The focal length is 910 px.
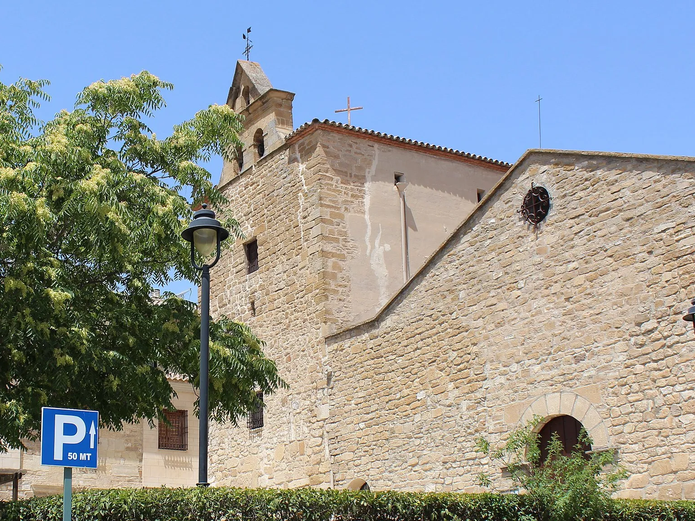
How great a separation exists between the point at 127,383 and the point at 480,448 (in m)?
5.03

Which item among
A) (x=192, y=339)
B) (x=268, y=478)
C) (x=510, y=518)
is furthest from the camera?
(x=268, y=478)

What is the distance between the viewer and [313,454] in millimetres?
17770

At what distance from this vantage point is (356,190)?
19.6 meters

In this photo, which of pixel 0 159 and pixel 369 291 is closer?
pixel 0 159

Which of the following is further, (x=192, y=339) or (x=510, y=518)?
(x=192, y=339)

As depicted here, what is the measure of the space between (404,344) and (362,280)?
9.90 feet

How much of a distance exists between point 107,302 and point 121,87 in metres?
3.01

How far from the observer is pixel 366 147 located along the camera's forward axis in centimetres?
2000

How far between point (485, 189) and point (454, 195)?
108 centimetres

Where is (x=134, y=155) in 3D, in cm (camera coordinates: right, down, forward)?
(-301, -148, 1286)

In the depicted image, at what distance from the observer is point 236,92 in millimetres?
22717

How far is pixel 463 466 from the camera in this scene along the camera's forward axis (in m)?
14.8

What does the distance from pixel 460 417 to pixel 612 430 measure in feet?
9.38

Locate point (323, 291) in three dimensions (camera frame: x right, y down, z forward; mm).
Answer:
(-483, 628, 18384)

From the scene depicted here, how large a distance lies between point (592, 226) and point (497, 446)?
3.70m

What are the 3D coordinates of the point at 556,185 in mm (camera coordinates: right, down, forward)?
(3205, -1150, 14080)

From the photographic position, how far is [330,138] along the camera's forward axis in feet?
64.1

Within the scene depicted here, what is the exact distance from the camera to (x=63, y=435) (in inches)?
278

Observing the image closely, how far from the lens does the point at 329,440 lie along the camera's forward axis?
1751 centimetres

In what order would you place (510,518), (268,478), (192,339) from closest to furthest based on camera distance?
(510,518)
(192,339)
(268,478)

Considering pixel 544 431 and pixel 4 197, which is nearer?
pixel 4 197

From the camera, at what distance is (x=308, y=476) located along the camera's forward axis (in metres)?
17.8
